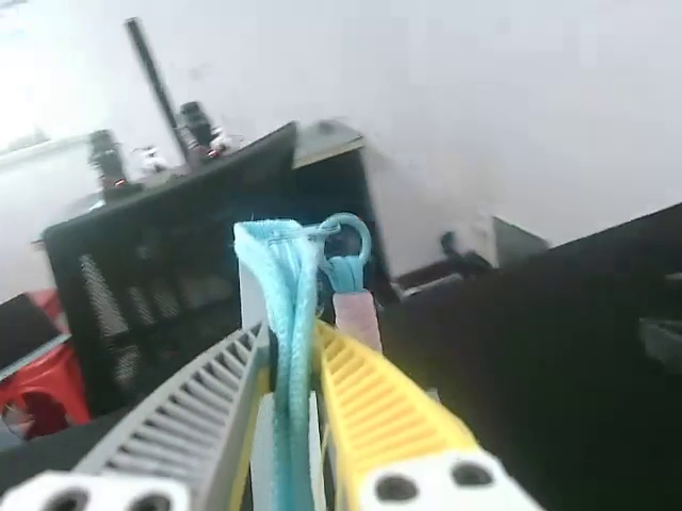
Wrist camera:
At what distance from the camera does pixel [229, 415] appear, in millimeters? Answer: Roughly 95 millimeters from the viewpoint.
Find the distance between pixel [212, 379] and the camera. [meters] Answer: Roughly 0.10 meters.
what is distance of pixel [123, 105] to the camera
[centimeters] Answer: It's 156 centimeters away.
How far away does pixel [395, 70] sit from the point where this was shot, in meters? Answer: Pixel [395, 70] sits about 1.51 meters away.
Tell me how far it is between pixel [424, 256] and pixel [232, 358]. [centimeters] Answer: 163 centimeters
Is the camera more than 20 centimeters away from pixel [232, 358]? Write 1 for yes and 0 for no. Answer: 0
